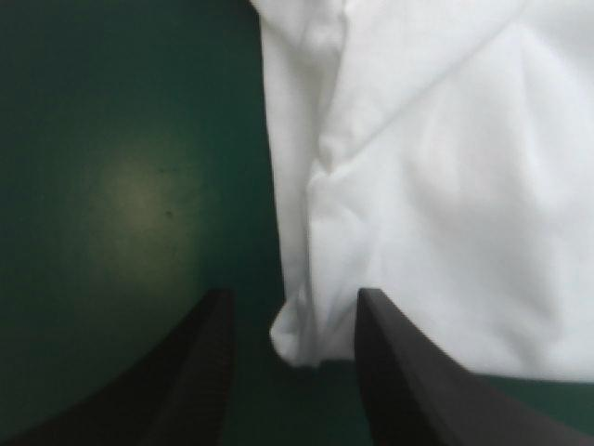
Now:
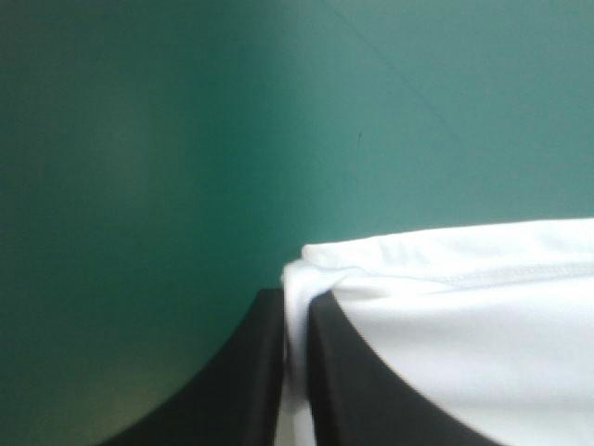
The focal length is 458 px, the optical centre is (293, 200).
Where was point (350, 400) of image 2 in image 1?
on the gripper
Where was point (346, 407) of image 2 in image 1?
on the gripper
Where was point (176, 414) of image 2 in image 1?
on the gripper
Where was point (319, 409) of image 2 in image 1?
on the gripper
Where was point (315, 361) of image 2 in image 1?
on the gripper
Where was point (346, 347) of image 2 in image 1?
on the gripper
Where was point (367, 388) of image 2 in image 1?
on the gripper
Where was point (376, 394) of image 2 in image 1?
on the gripper
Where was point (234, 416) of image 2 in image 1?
on the gripper
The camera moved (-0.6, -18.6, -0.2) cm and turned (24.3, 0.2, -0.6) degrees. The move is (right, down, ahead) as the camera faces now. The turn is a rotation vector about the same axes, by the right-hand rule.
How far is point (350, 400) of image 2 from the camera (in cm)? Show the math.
Match in image 1: it moves with the camera, so can't triangulate
Depth by eye ≈ 7.0 cm
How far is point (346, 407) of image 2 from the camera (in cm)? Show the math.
Match in image 1: it moves with the camera, so can't triangulate
Depth by eye ≈ 6.8 cm
